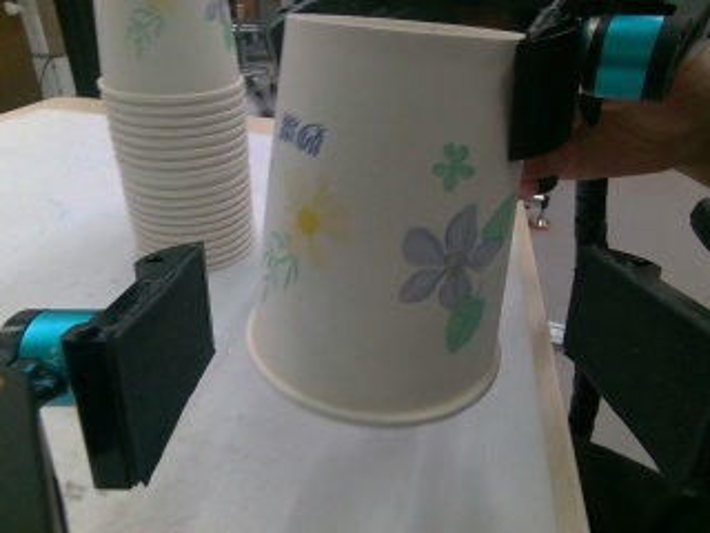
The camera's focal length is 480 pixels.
camera range to the spot at pixel (198,480): 7 inches
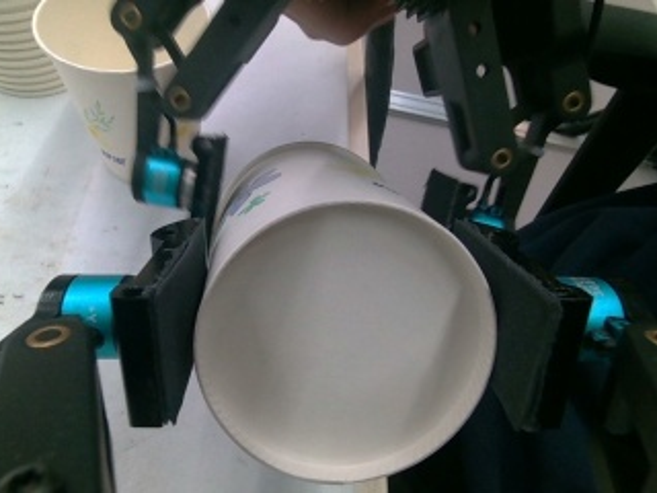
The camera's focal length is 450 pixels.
camera range to the spot at pixel (128,101): 7 inches
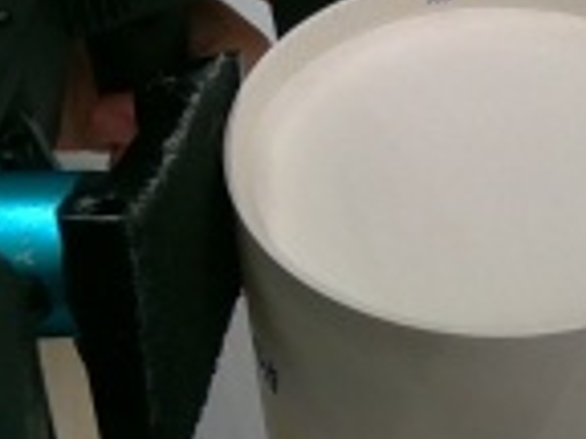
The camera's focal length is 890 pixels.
camera range to the paper cup at (494,290): 3 inches
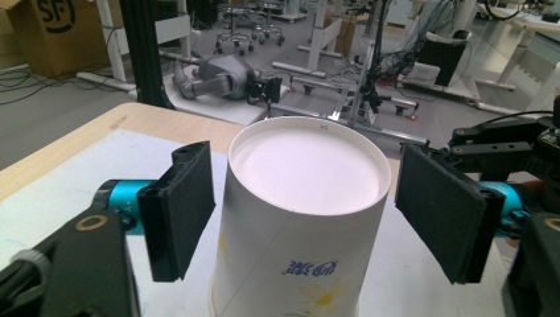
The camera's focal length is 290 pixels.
camera range to the top cup at (307,198): 3 inches
